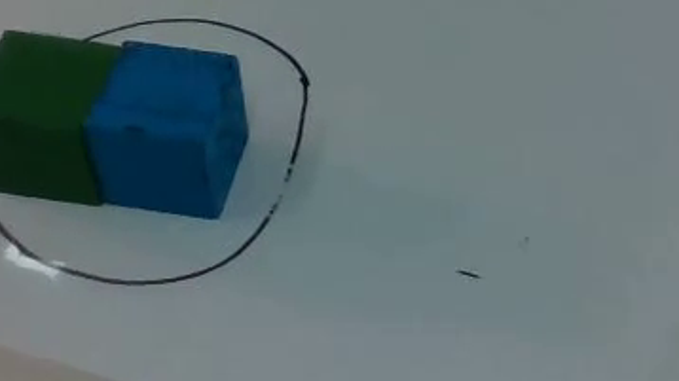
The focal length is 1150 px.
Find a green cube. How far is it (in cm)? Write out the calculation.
Location: (25, 108)
Opposite edges: (26, 193), (44, 37)
Span in pixels = √((44 - 26)² + (193 - 37)²) = 157 px
True span ≈ 6.6 cm
Distance = focal length × true span / span in pixels = 1150 × 6.6 / 157 = 48.3 cm
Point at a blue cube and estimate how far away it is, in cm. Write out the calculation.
Location: (164, 129)
Opposite edges: (154, 208), (178, 47)
Span in pixels = √((178 - 154)² + (208 - 47)²) = 163 px
True span ≈ 6.8 cm
Distance = focal length × true span / span in pixels = 1150 × 6.8 / 163 = 48.0 cm
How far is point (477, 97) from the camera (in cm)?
53.8
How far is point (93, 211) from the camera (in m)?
0.492
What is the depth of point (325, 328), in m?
0.454
